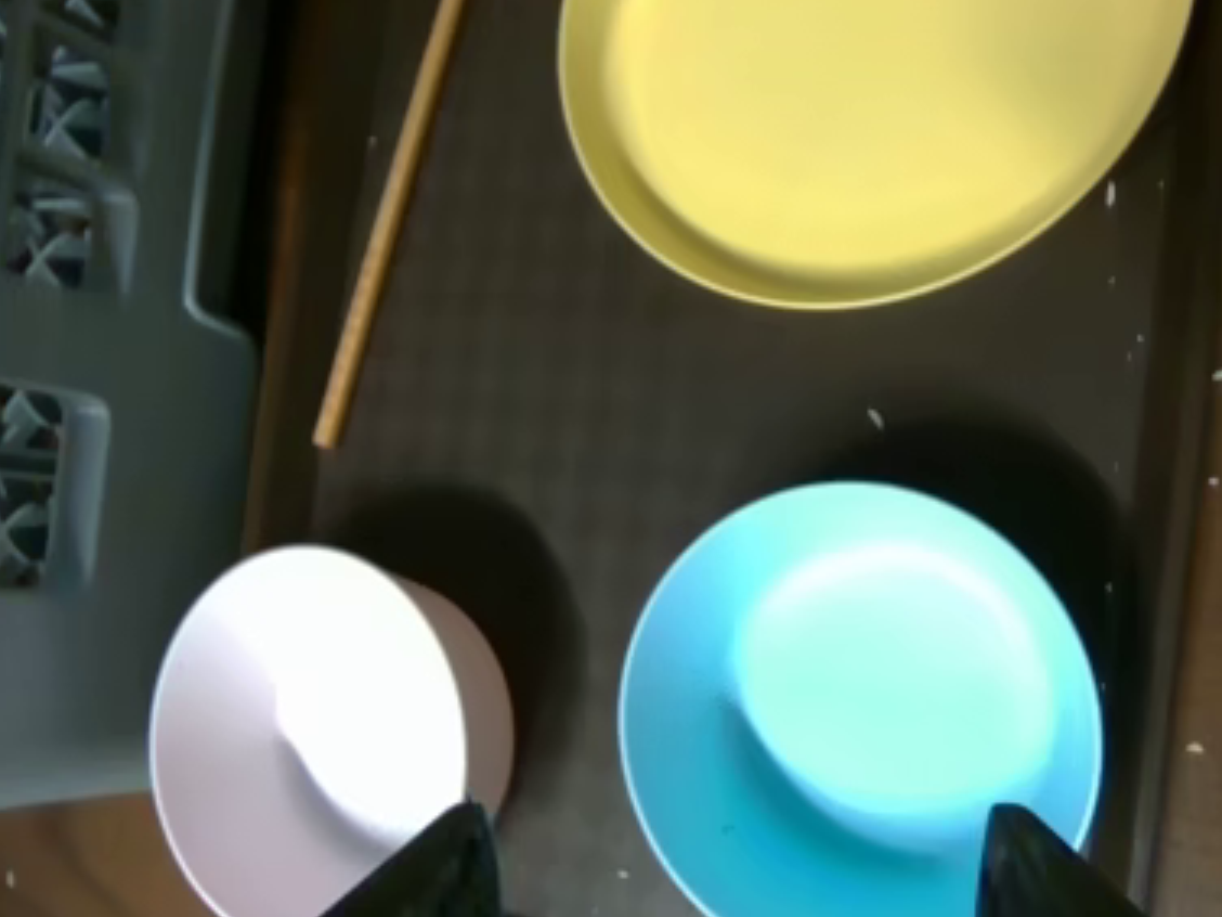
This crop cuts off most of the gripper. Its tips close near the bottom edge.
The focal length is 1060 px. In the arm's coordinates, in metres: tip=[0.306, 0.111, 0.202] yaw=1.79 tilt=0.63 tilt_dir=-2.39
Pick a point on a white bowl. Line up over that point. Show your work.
White bowl: pixel (333, 694)
Where the gripper would land: (994, 716)
Gap right in the image ≈ -0.219 m
Gap up in the image ≈ 0.001 m
Image right, in the arm's axes = (cos(yaw), sin(yaw)) = (cos(1.79), sin(1.79)) = (-0.217, 0.976)
Image up, in the arm's axes = (-sin(yaw), cos(yaw)) = (-0.976, -0.217)
Move = gap right × image right + gap up × image up = -0.219 × (-0.217, 0.976) + 0.001 × (-0.976, -0.217) = (0.047, -0.214) m
Goal = tip + move = (0.306, 0.111) + (0.047, -0.214) = (0.353, -0.103) m
Length of the move = √(0.047² + (-0.214)²) = 0.219 m
Already lined up (within 0.02 m)? 0.219 ≥ 0.02, so no
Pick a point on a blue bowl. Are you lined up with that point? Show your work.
Blue bowl: pixel (859, 681)
Where the gripper would land: (994, 716)
Gap right in the image ≈ -0.037 m
Gap up in the image ≈ 0.009 m
Image right, in the arm's axes = (cos(yaw), sin(yaw)) = (cos(1.79), sin(1.79)) = (-0.217, 0.976)
Image up, in the arm's axes = (-sin(yaw), cos(yaw)) = (-0.976, -0.217)
Move = gap right × image right + gap up × image up = -0.037 × (-0.217, 0.976) + 0.009 × (-0.976, -0.217) = (-0.001, -0.038) m
Goal = tip + move = (0.306, 0.111) + (-0.001, -0.038) = (0.305, 0.073) m
Length of the move = √((-0.001)² + (-0.038)²) = 0.038 m
Lined up (within 0.02 m)? 0.038 ≥ 0.02, so no
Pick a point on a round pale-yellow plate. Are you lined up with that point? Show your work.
Round pale-yellow plate: pixel (859, 95)
Where the gripper would land: (994, 716)
Gap right in the image ≈ -0.034 m
Gap up in the image ≈ 0.182 m
Image right, in the arm's axes = (cos(yaw), sin(yaw)) = (cos(1.79), sin(1.79)) = (-0.217, 0.976)
Image up, in the arm's axes = (-sin(yaw), cos(yaw)) = (-0.976, -0.217)
Move = gap right × image right + gap up × image up = -0.034 × (-0.217, 0.976) + 0.182 × (-0.976, -0.217) = (-0.170, -0.073) m
Goal = tip + move = (0.306, 0.111) + (-0.170, -0.073) = (0.136, 0.038) m
Length of the move = √((-0.170)² + (-0.073)²) = 0.185 m
Lined up (within 0.02 m)? 0.185 ≥ 0.02, so no
